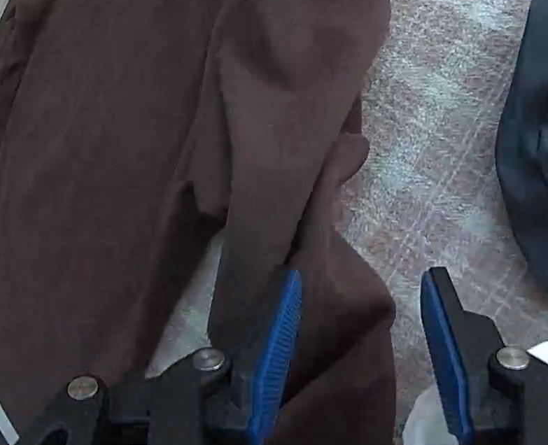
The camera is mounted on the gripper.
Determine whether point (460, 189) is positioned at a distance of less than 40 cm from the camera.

yes

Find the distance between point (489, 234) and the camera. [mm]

approximately 158 mm

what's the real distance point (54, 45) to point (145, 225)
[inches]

approximately 7.1 in

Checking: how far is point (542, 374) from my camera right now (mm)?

approximately 66 mm

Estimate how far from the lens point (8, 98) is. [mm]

approximately 329 mm

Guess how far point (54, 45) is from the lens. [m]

approximately 0.293 m

